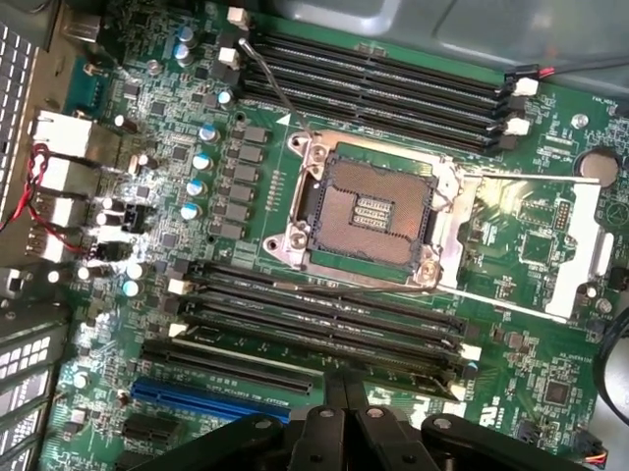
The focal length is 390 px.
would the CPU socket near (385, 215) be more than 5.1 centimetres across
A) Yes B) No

A) Yes

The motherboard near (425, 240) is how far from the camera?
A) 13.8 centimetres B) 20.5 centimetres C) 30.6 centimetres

B) 20.5 centimetres

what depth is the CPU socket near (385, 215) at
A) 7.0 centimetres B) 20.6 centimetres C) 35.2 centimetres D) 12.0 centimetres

B) 20.6 centimetres

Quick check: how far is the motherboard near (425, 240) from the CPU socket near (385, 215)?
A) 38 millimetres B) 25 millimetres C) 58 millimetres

B) 25 millimetres

